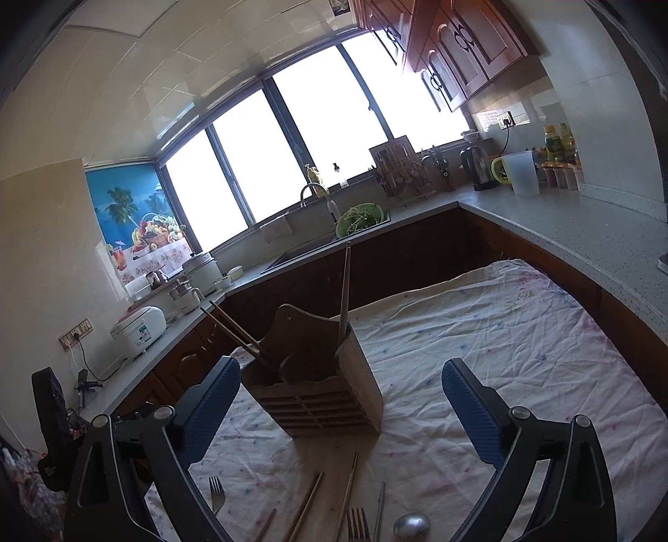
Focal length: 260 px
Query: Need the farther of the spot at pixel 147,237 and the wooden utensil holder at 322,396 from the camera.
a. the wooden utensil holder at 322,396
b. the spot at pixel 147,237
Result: b
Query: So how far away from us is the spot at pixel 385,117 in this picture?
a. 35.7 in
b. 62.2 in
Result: b
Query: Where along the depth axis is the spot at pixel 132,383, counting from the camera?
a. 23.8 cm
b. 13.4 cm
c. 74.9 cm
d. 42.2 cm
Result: c
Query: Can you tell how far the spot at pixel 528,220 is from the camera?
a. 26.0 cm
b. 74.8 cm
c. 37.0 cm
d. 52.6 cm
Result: d
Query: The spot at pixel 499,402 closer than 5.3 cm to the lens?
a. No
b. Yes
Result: a
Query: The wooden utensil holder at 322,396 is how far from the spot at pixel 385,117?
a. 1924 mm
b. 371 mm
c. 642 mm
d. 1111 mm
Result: a
